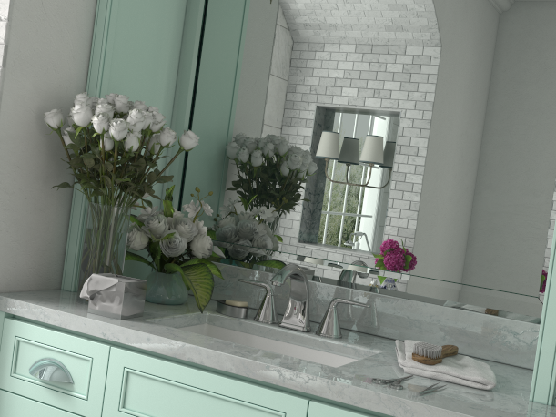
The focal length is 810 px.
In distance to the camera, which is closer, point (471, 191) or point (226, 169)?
point (471, 191)

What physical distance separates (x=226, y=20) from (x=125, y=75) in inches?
17.4

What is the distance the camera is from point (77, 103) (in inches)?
91.8

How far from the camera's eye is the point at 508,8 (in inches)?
96.1

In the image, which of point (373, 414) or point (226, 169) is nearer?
point (373, 414)

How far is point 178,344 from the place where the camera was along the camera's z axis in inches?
81.3

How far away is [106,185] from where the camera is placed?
7.79 ft

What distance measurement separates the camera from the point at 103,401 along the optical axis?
85.8 inches

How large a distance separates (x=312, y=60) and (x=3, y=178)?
1081mm

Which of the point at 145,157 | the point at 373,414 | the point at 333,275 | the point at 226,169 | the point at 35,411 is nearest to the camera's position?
the point at 373,414

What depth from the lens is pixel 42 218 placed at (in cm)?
252

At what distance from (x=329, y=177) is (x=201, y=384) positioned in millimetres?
923

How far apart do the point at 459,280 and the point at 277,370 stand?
790 millimetres

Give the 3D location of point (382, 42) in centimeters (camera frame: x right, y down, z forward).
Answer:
(34, -54, 262)

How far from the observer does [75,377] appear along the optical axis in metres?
2.23

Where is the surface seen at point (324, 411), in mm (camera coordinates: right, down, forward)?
(108, 471, 1880)

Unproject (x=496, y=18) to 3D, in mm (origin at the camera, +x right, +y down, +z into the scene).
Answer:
(657, -571, 2455)

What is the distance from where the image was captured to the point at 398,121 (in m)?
2.58

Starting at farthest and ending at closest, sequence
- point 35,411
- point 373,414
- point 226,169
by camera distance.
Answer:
point 226,169
point 35,411
point 373,414

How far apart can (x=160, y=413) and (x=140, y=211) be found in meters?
0.76

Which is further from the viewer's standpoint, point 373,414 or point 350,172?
point 350,172

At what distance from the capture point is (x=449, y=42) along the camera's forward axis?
8.26 feet

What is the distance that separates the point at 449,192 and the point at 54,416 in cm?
134
